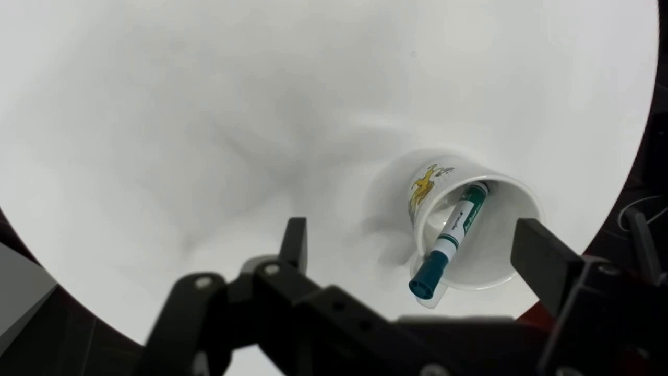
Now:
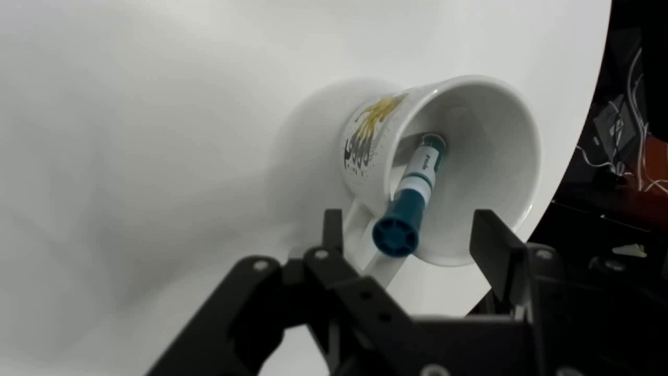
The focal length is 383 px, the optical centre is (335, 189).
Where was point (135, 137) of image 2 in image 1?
[281, 216]
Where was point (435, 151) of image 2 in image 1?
[470, 205]
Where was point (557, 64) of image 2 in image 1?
[598, 90]
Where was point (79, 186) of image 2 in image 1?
[259, 246]
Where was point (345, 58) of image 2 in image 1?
[399, 141]
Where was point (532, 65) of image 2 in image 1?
[568, 99]
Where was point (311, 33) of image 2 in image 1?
[372, 132]
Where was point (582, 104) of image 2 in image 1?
[637, 115]
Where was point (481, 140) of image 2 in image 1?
[502, 192]
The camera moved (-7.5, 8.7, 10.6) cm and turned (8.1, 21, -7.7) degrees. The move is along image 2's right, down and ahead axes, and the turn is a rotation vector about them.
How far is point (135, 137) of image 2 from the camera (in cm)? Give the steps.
Same point in image 1: (281, 216)
Lens distortion: small
Corrected for the turn = (281, 216) rotated by (-8.1, -21, 7.7) degrees = (112, 260)
Disparity in y = 260 − 137 = 123 px
Pixels from centre = 260 − 189 = 71 px
Depth = (focal length × move down − pixels from centre × move ahead) ÷ disparity = (383 × 8.7 − 71 × 10.6) ÷ 123 = (3332.1 − 752.6) ÷ 123 = 2579.5 ÷ 123 = 21.0 cm
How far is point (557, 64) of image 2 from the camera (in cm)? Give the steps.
Same point in image 1: (598, 90)
Lens distortion: small
Corrected for the turn = (598, 90) rotated by (-8.1, -21, 7.7) degrees = (429, 178)
Disparity in x = 429 − 557 = -128 px
Pixels from centre = 429 − 335 = 94 px
Depth = (focal length × move right − pixels from centre × move ahead) ÷ disparity = (383 × (-7.5) − 94 × 10.6) ÷ (-128) = (-2872.5 − 996.4) ÷ (-128) = -3868.9 ÷ (-128) = 30.2 cm
